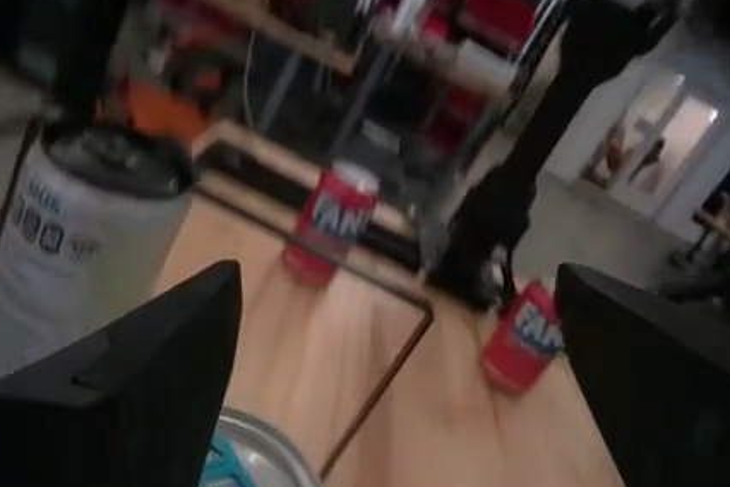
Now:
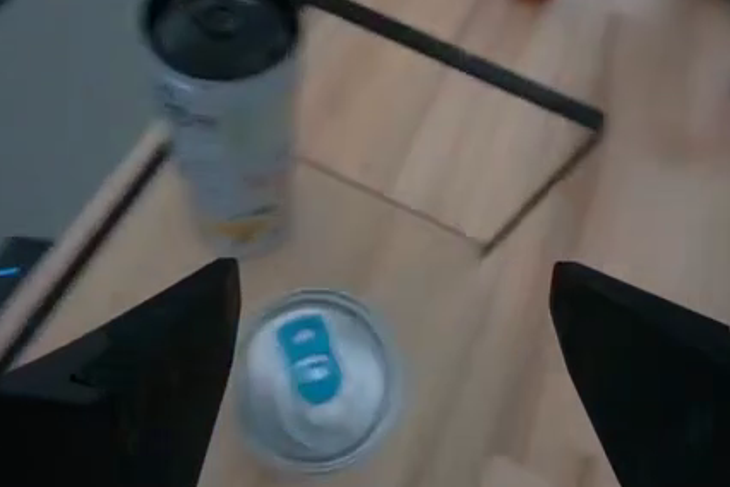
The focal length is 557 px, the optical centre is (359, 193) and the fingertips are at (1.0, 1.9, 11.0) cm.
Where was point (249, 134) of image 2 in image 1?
[118, 271]
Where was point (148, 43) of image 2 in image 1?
[41, 151]
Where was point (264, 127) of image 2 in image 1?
[137, 266]
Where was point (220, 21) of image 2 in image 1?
[118, 157]
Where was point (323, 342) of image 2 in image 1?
[233, 465]
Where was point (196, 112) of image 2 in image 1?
[74, 230]
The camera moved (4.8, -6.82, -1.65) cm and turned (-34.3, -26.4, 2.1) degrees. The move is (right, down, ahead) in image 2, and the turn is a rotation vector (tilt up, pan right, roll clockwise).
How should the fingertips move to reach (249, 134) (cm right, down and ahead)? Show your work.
Match in image 1: (118, 271)
Lens distortion: small
Without the rotation = (118, 271) rotated by (34.3, 26.4, -2.1) degrees = (383, -76)
Parallax in y = -76 - 134 = -210 px
Pixels from centre = -76 - 193 = -269 px
Depth = (focal length * move down - pixels from centre * move ahead) / parallax = (557 * (-6.82) - (-269) * (-1.65)) / (-210) = (-3798.74 - 443.85) / (-210) = -4242.59 / (-210) = 20.2 cm
Right of the camera = (x - centre x) * depth / focal length = (249 - 359) * 20.2 / 557 = -4.0 cm
Down from the camera = (y - centre y) * depth / focal length = (134 - 193) * 20.2 / 557 = -2.1 cm
From the fingertips = (right, down, depth) - fingertips = (-4.0, -2.1, 20.2) - (1.0, 1.9, 11.0) = (-5.0, -4.0, 9.2) cm
Between the fingers? no
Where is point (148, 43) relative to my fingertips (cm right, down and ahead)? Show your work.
Match in image 1: (41, 151)
Lens distortion: small
Without the rotation = (41, 151) rotated by (34.3, 26.4, -2.1) degrees = (289, -207)
Parallax in y = -207 - 43 = -250 px
Pixels from centre = -207 - 193 = -400 px
Depth = (focal length * move down - pixels from centre * move ahead) / parallax = (557 * (-6.82) - (-400) * (-1.65)) / (-250) = (-3798.74 - 660) / (-250) = -4458.74 / (-250) = 17.8 cm
Right of the camera = (x - centre x) * depth / focal length = (148 - 359) * 17.8 / 557 = -6.7 cm
Down from the camera = (y - centre y) * depth / focal length = (43 - 193) * 17.8 / 557 = -4.8 cm
From the fingertips = (right, down, depth) - fingertips = (-6.7, -4.8, 17.8) - (1.0, 1.9, 11.0) = (-7.7, -6.7, 6.8) cm
Between the fingers? no
